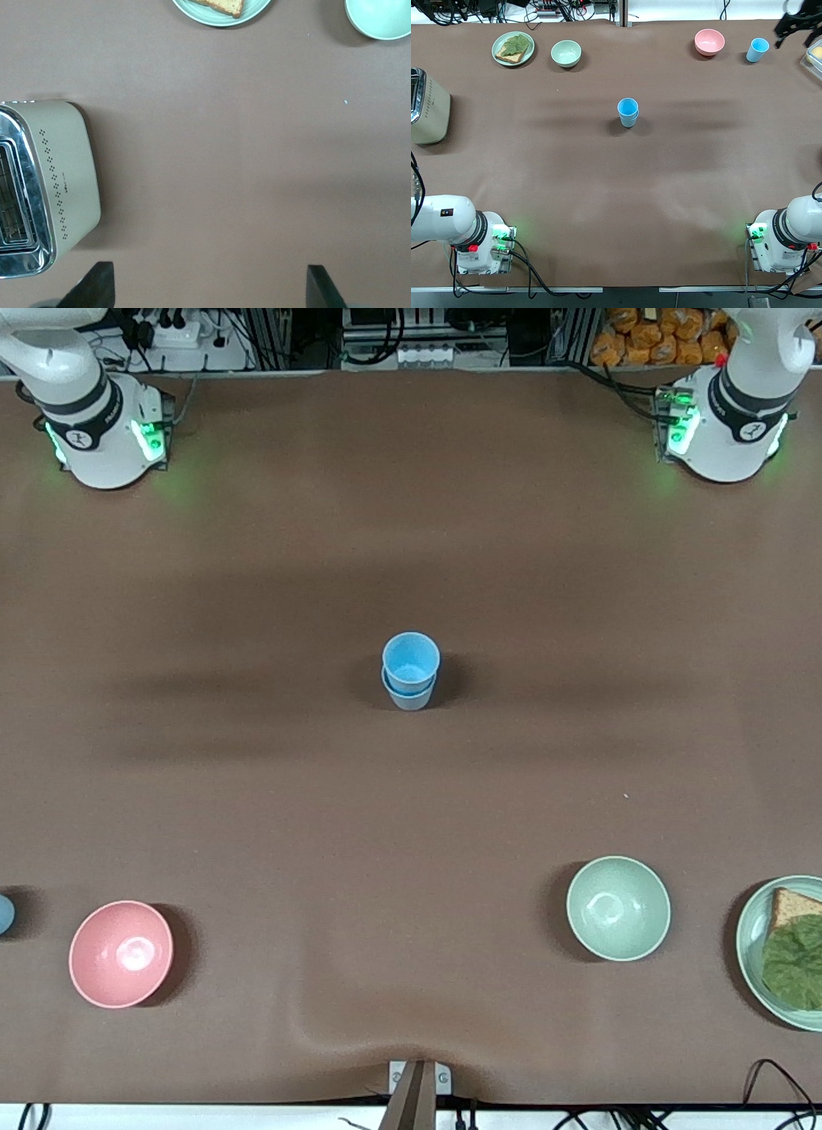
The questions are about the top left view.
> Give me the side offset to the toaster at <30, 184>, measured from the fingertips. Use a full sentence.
The side offset from the fingertips to the toaster at <30, 184> works out to 26.2 cm to the left.
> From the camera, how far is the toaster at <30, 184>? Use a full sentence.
Looking through the camera, the toaster at <30, 184> is about 44.0 cm away.
